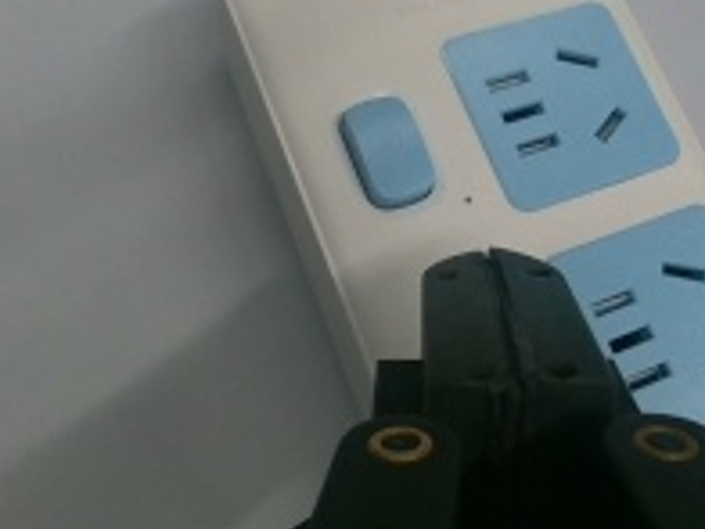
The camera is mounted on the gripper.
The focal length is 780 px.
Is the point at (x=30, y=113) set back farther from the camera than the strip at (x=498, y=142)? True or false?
True.

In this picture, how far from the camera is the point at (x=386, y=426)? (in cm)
About 7 cm.

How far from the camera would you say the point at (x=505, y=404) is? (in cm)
About 7 cm.

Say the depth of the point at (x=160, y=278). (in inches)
About 6 in.

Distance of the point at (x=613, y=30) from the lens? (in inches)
About 6 in.

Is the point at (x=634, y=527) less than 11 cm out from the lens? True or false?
True.

